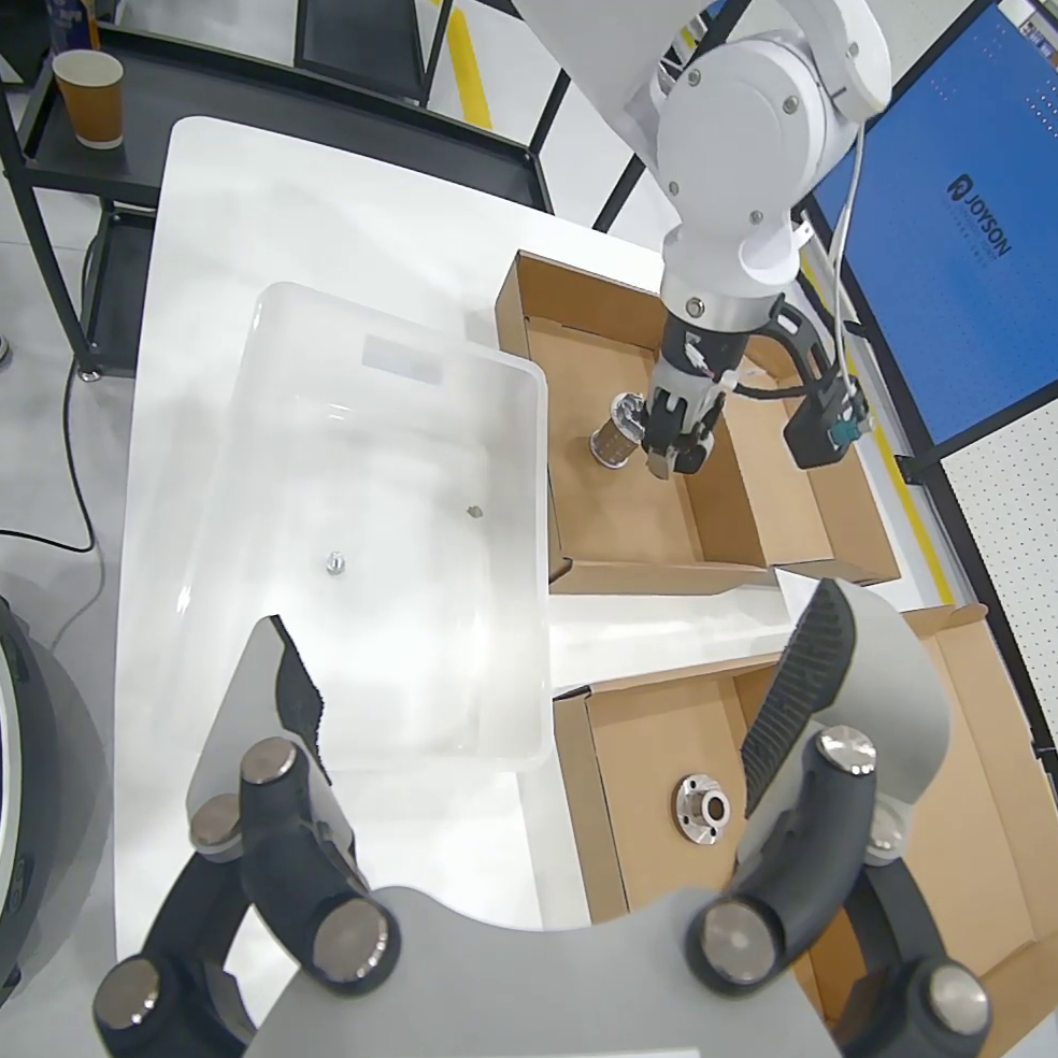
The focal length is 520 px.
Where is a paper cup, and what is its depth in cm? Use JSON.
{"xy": [88, 77], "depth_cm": 56.6}
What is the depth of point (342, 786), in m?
0.323
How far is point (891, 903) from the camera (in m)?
0.071
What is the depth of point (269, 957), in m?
0.278
